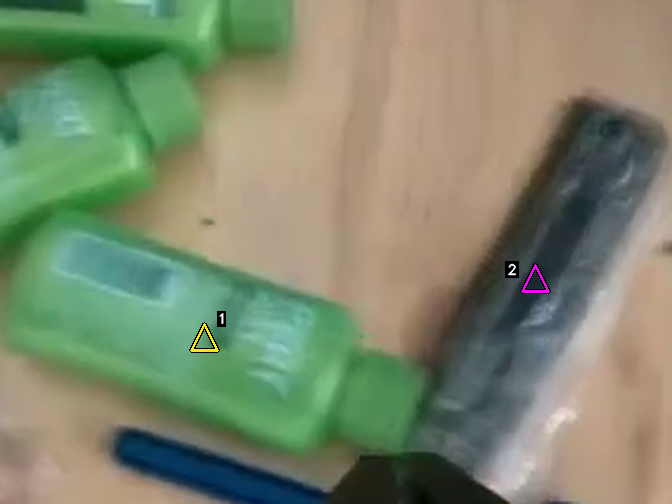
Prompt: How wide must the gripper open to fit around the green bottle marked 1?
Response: Looks like 3.4 centimeters.

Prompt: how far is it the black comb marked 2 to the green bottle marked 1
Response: ~8.9 centimeters

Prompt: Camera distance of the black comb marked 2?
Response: That's 20.4 centimeters.

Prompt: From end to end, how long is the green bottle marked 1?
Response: That's around 10.0 centimeters.

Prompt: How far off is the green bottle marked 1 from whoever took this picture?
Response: Approximately 17.4 centimeters.

